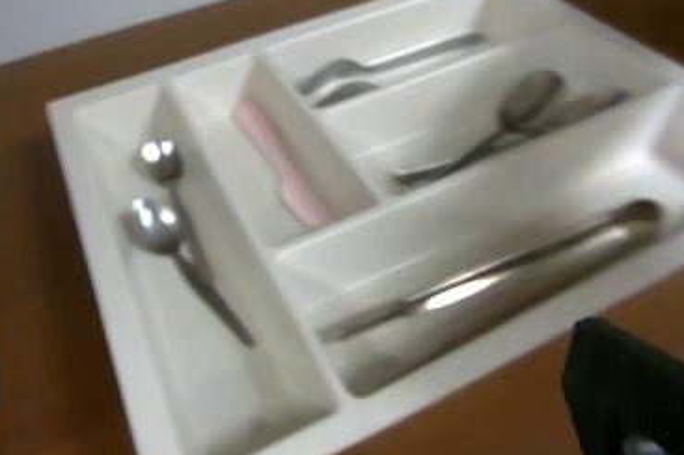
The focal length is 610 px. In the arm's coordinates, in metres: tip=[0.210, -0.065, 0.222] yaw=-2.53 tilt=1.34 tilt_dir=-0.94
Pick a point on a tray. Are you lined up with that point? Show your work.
Tray: at (237, 409)
Going straight down, the gripper lands: below the image
Offset right in the image ≈ -0.043 m
Offset up in the image ≈ 0.106 m
Image right, in the arm's axes = (cos(yaw), sin(yaw)) = (cos(-2.53), sin(-2.53)) = (-0.819, -0.574)
Image up, in the arm's axes = (-sin(yaw), cos(yaw)) = (0.574, -0.819)
Move = offset right * image right + offset up * image up = -0.043 * (-0.819, -0.574) + 0.106 * (0.574, -0.819) = (0.096, -0.062) m
Goal = tip + move = (0.210, -0.065) + (0.096, -0.062) = (0.306, -0.127) m
Distance to move = sqrt(0.096^2 + (-0.062)^2) = 0.114 m
Lined up (within 0.02 m)? 0.114 >= 0.02, so no
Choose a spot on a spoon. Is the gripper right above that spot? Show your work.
Spoon: at (151, 219)
Going straight down, the gripper lands: below the image
Offset right in the image ≈ -0.105 m
Offset up in the image ≈ 0.224 m
Image right, in the arm's axes = (cos(yaw), sin(yaw)) = (cos(-2.53), sin(-2.53)) = (-0.819, -0.574)
Image up, in the arm's axes = (-sin(yaw), cos(yaw)) = (0.574, -0.819)
Move = offset right * image right + offset up * image up = -0.105 * (-0.819, -0.574) + 0.224 * (0.574, -0.819) = (0.215, -0.123) m
Goal = tip + move = (0.210, -0.065) + (0.215, -0.123) = (0.425, -0.188) m
Distance to move = sqrt(0.215^2 + (-0.123)^2) = 0.248 m
Lined up (within 0.02 m)? 0.248 >= 0.02, so no
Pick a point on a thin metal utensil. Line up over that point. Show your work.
Thin metal utensil: at (593, 247)
Going straight down, the gripper lands: below the image
Offset right in the image ≈ 0.180 m
Offset up in the image ≈ 0.201 m
Image right, in the arm's axes = (cos(yaw), sin(yaw)) = (cos(-2.53), sin(-2.53)) = (-0.819, -0.574)
Image up, in the arm's axes = (-sin(yaw), cos(yaw)) = (0.574, -0.819)
Move = offset right * image right + offset up * image up = 0.180 * (-0.819, -0.574) + 0.201 * (0.574, -0.819) = (-0.032, -0.268) m
Goal = tip + move = (0.210, -0.065) + (-0.032, -0.268) = (0.178, -0.333) m
Distance to move = sqrt((-0.032)^2 + (-0.268)^2) = 0.270 m
Lined up before moving (within 0.02 m)? 0.270 >= 0.02, so no
